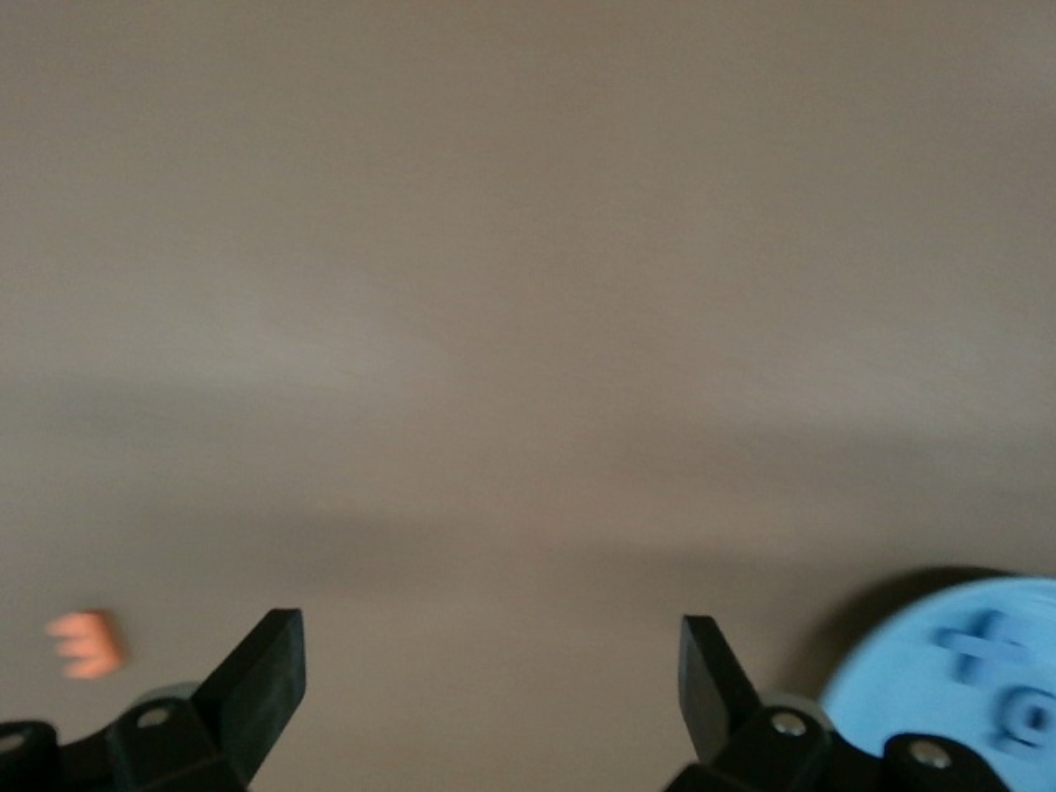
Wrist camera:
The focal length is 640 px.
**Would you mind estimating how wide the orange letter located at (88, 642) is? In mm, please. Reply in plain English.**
Width-wise, the orange letter located at (88, 642) comes in at 34 millimeters.

